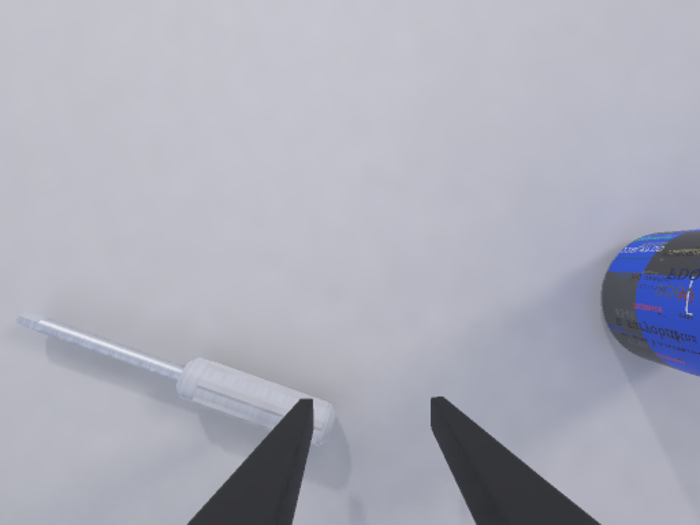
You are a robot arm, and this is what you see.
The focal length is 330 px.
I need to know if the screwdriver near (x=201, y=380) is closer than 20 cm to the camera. yes
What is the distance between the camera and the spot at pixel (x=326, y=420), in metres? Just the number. 0.150
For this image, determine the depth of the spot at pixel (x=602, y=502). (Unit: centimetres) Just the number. 17.1
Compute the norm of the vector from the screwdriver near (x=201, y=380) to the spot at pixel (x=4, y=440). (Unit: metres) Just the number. 0.116
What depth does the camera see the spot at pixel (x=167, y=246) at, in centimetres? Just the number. 16.6
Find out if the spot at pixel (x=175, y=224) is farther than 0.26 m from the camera no
